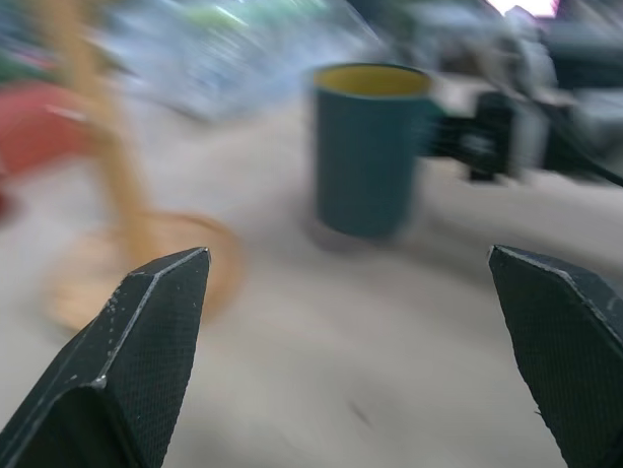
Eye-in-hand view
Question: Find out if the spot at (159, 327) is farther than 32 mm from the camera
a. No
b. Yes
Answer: b. Yes

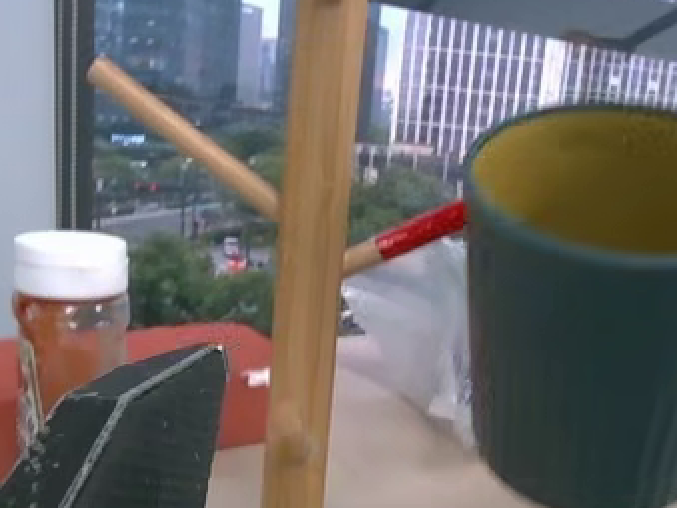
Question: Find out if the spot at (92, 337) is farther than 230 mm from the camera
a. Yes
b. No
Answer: a. Yes

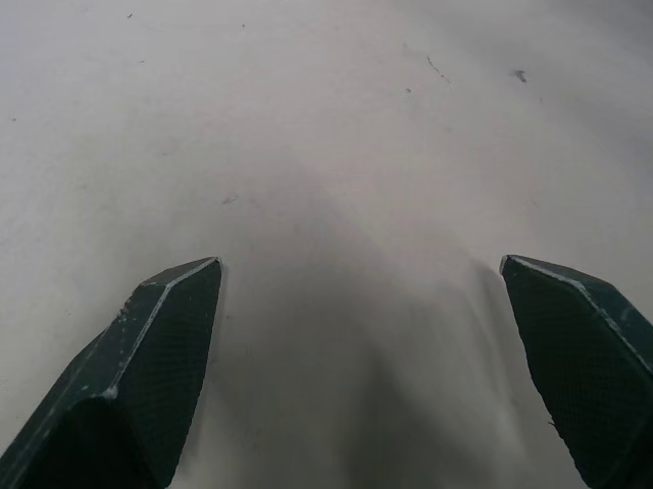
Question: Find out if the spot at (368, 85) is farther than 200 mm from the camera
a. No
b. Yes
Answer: a. No

